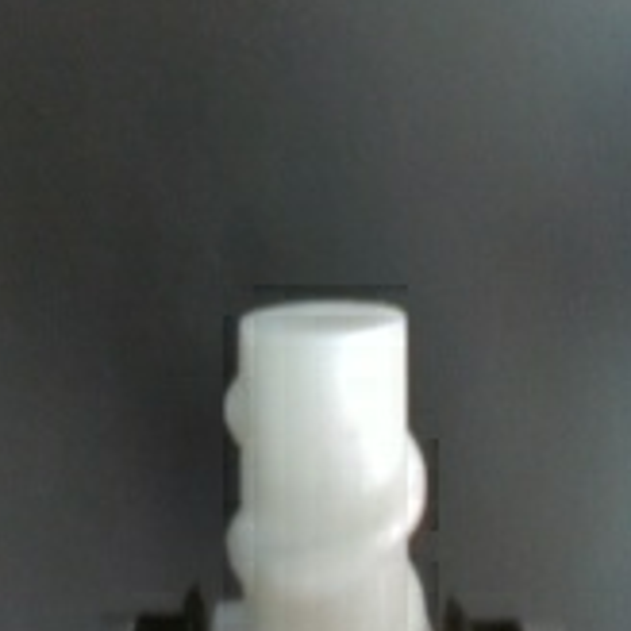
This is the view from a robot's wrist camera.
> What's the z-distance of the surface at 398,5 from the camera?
The distance from the camera to the surface at 398,5 comes out to 9.9 cm.
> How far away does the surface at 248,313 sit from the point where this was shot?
The depth of the surface at 248,313 is 10.2 cm.
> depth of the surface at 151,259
By my estimate, the surface at 151,259 is 9.7 cm from the camera.
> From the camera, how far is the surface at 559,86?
From the viewpoint of this photo, the surface at 559,86 is 10.8 cm away.
